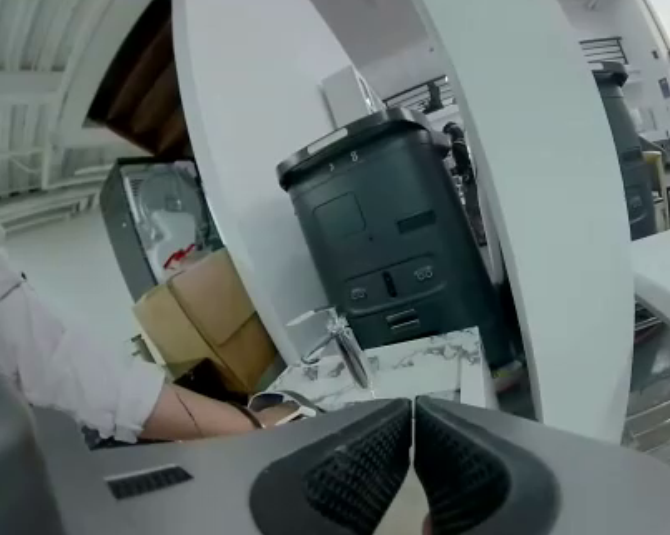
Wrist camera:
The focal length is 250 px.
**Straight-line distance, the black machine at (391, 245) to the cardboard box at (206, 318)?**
650 mm

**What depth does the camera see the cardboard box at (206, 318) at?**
839 mm

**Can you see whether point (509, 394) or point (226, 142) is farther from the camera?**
point (226, 142)

